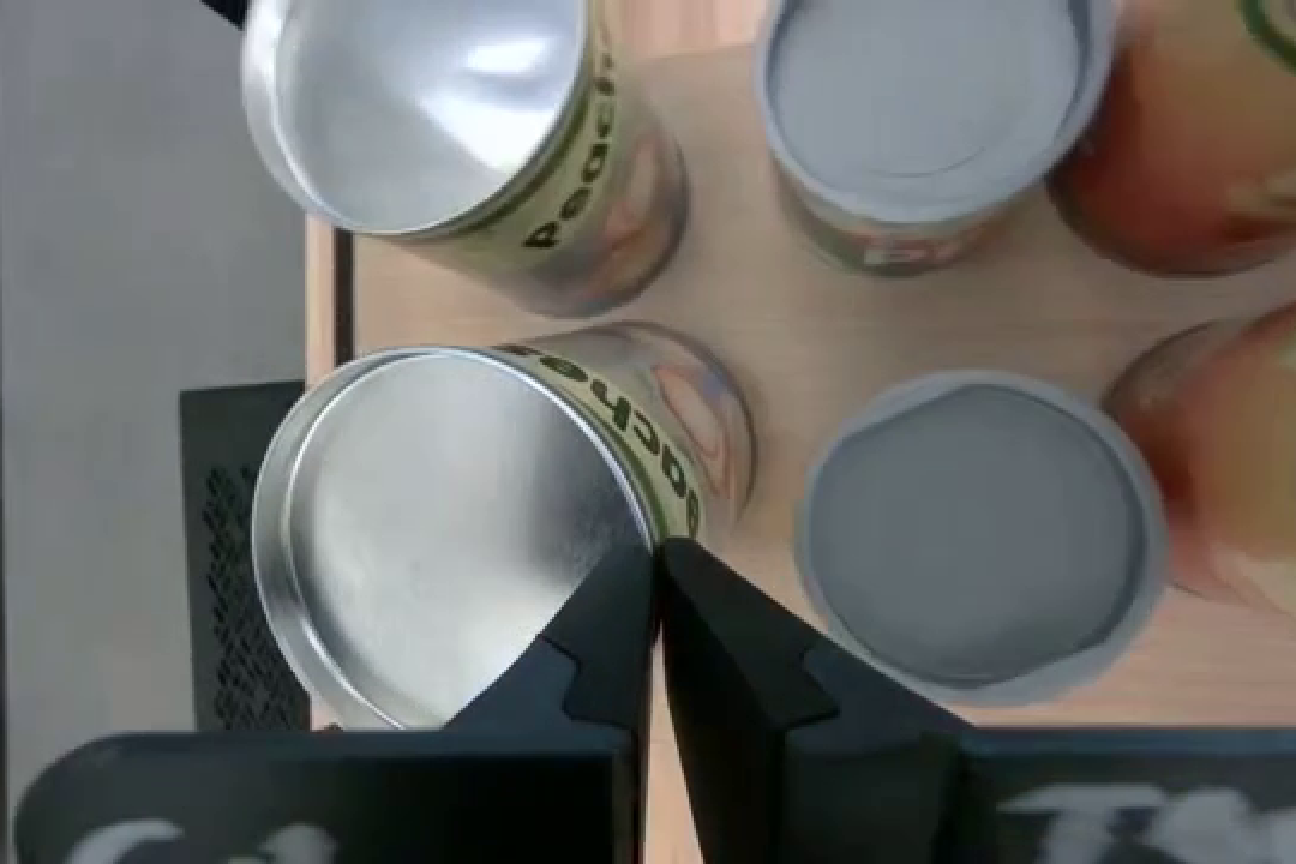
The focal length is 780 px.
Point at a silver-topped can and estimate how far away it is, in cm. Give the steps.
Pixel: (927, 97)
Opposite edges: (769, 138), (1076, 138)
Size in the image = 1076 − 769 = 307 px
True size ≈ 5.5 cm
Depth = focal length × true size ÷ size in the image = 780 × 5.5 ÷ 307 = 14.0 cm
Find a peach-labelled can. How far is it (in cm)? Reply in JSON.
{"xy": [1227, 409], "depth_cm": 13.3}
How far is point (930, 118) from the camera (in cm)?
15.3
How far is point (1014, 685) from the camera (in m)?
0.144
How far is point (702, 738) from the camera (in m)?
0.083
